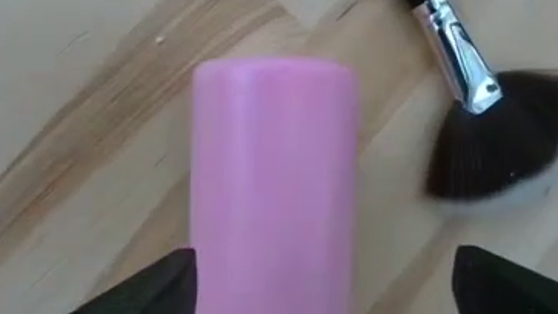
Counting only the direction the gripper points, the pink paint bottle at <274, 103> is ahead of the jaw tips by 1.9 centimetres.
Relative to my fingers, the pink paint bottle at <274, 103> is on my left.
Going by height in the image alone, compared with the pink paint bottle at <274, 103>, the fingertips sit lower.
